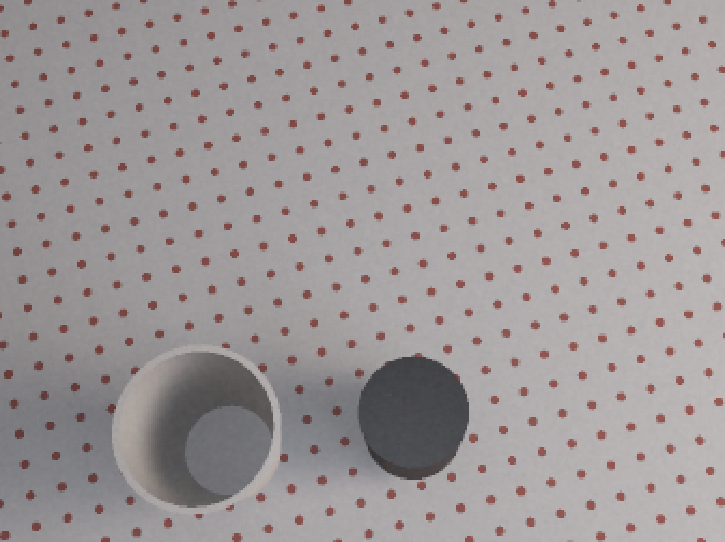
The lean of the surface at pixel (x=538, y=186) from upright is 90 deg.
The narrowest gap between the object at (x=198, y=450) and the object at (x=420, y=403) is 3.5 centimetres.
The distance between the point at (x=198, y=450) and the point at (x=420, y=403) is 13.0 centimetres.
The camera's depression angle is 76 deg.
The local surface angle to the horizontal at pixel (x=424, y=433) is 0 deg.
